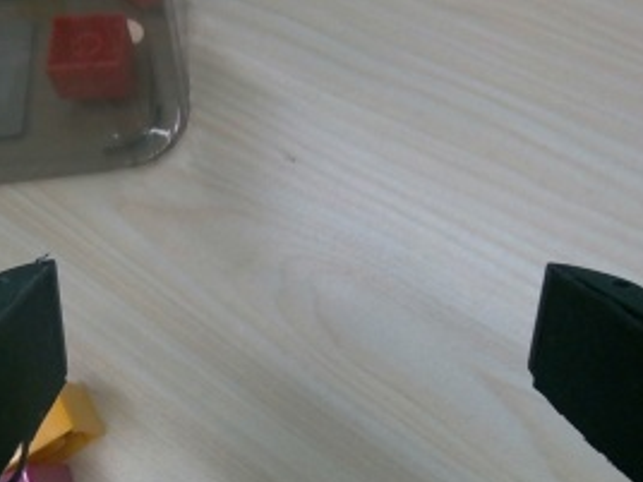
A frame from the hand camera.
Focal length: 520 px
Prompt: how far is the point at (236, 363) from the point at (49, 245) in real life
Answer in cm.
Response: Approx. 9.3 cm

Prompt: Please give distance of the point at (197, 49) from the point at (500, 269). Answer in cm.
Response: Approx. 17.0 cm

Prompt: Is the point at (197, 49) in front of the point at (49, 245), as seen from the camera? (yes/no)
Response: No

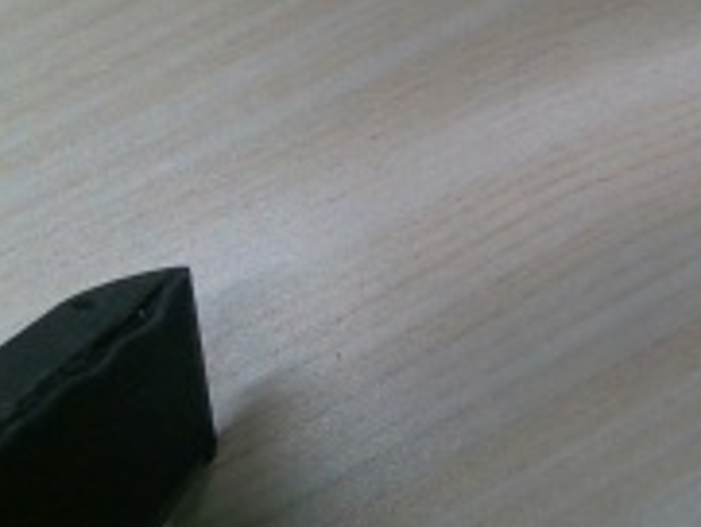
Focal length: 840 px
Prompt: how far is the point at (524, 288) from the point at (691, 482) in real life
Answer in cm.
Response: Approx. 3.2 cm

Prompt: Please give distance of the point at (63, 354) from the point at (625, 308). Answer in cm.
Response: Approx. 6.6 cm

Prompt: Is the point at (63, 354) in front of the point at (671, 404), as seen from the camera? (yes/no)
Response: Yes

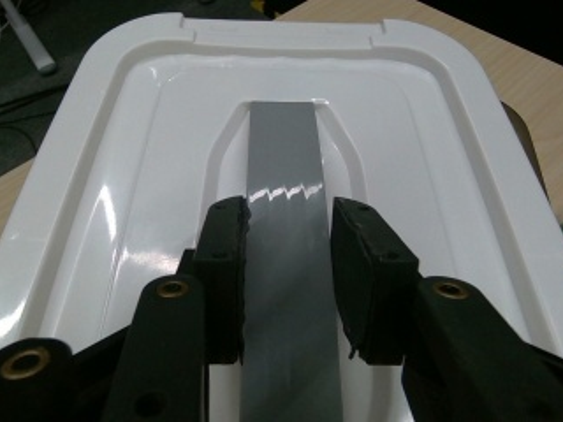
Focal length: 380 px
Prompt: how far is the point at (34, 104) from the point at (90, 222) in real life
Answer in cm.
Response: Approx. 154.6 cm

Prompt: Please give distance of the point at (438, 322) from the point at (53, 97). Answer in cm.
Response: Approx. 167.3 cm

Prompt: Is the point at (53, 97) in front of the point at (90, 222), as seen from the camera? (yes/no)
Response: No

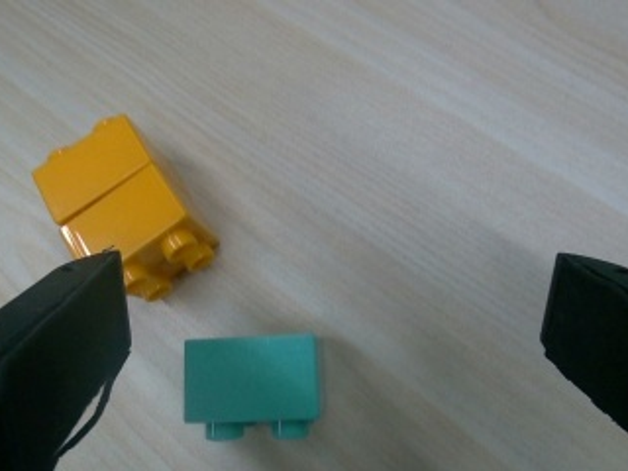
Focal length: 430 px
Prompt: how far is the point at (446, 338) from the point at (367, 193) in real life
Answer in cm.
Response: Approx. 5.1 cm

Prompt: Please give distance of the point at (352, 438) from the point at (199, 26). Answer in cm.
Response: Approx. 15.6 cm

Prompt: Is the point at (199, 26) in front of the point at (367, 193), as seen from the camera? (yes/no)
Response: No

